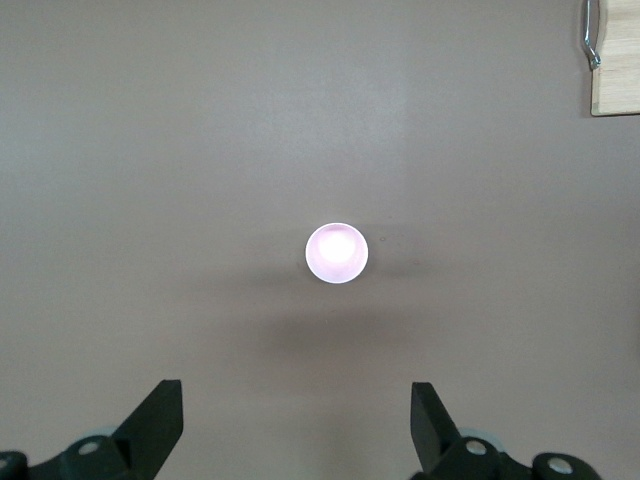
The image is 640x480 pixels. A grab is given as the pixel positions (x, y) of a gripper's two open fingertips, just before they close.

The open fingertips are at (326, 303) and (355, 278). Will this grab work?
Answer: No

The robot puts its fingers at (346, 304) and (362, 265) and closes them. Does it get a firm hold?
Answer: No

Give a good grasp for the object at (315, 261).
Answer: [[304, 249], [368, 247]]

